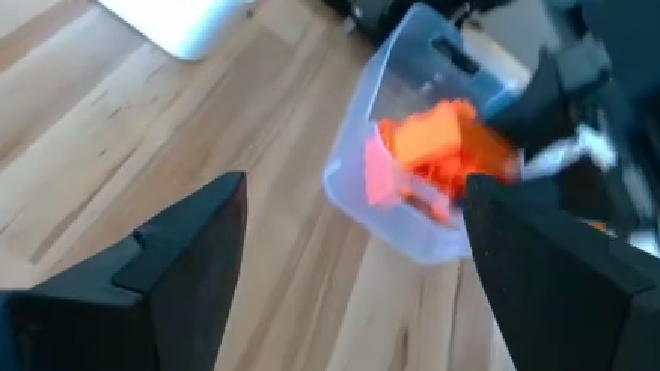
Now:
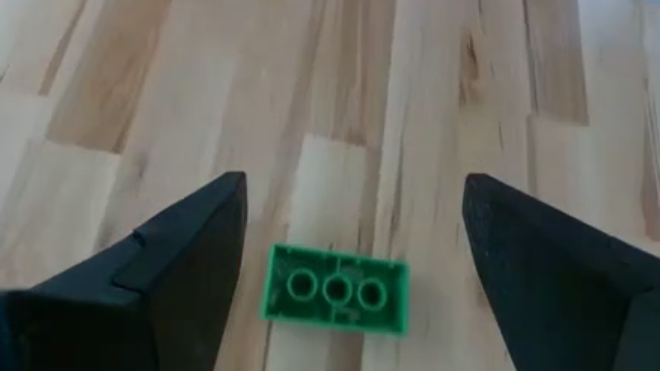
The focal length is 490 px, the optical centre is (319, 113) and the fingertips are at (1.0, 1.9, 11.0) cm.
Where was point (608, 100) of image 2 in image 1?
out of view
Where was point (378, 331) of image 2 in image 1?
out of view
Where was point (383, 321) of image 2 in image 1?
out of view
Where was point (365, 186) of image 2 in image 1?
out of view
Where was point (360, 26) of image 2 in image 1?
[324, 287]
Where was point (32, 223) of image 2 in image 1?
out of view
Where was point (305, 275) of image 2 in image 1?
out of view
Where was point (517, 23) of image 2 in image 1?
[445, 330]
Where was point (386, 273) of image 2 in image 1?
out of view
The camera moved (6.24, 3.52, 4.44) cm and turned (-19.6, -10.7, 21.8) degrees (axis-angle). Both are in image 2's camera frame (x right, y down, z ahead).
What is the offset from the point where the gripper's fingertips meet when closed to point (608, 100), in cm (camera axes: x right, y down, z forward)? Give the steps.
In image 1: out of view, so can't triangulate
Estimated depth ≈ 31.2 cm
Right of the camera ≈ 18.6 cm
Down from the camera ≈ -0.8 cm
From the fingertips = (right, down, depth) - fingertips = (18.6, -0.8, 31.2) - (1.0, 1.9, 11.0) = (17.6, -2.7, 20.2) cm
Would closing now pinch that exact spot? no
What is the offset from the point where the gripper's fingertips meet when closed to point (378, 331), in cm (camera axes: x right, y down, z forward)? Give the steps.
In image 1: out of view, so can't triangulate
Estimated depth ≈ 21.3 cm
Right of the camera = (x - centre x) · depth / focal length = (378 - 319) · 21.3 / 490 = 2.6 cm
Down from the camera = (y - centre y) · depth / focal length = (331 - 113) · 21.3 / 490 = 9.5 cm
From the fingertips = (right, down, depth) - fingertips = (2.6, 9.5, 21.3) - (1.0, 1.9, 11.0) = (1.6, 7.6, 10.3) cm
Would closing now pinch that exact spot? no
